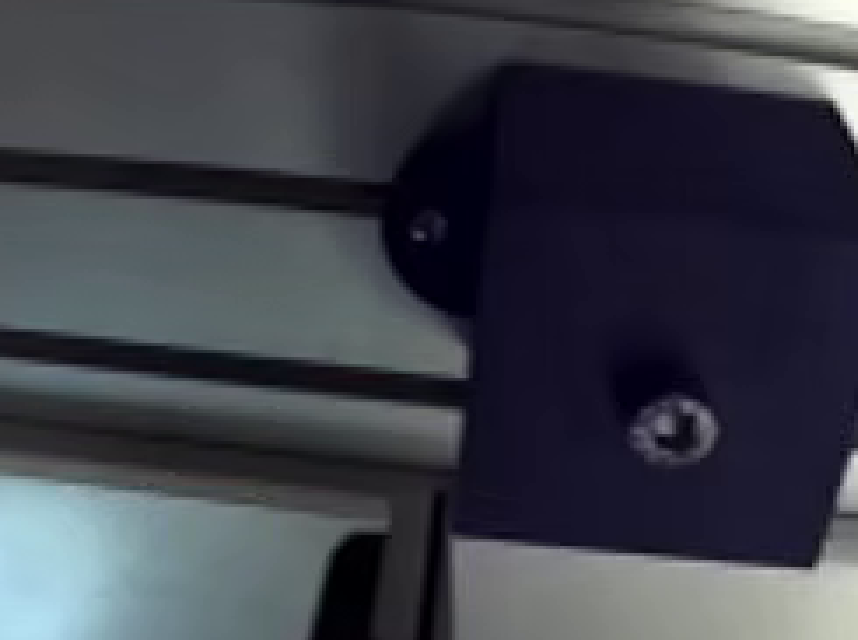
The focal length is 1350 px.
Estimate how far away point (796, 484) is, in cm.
25.5
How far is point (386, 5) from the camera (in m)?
0.279
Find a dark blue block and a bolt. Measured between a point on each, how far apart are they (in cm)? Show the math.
Dark blue block: at (695, 243), depth: about 22.9 cm
Bolt: at (677, 431), depth: about 24.6 cm
Offset in the image plane: about 3.3 cm
Depth offset = 24.6 - 22.9 = 1.7 cm
Total distance = sqrt(offset in the image plane^2 + depth offset^2) = sqrt(3.3^2 + 1.7^2) = 3.7 cm
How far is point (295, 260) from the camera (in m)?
0.313
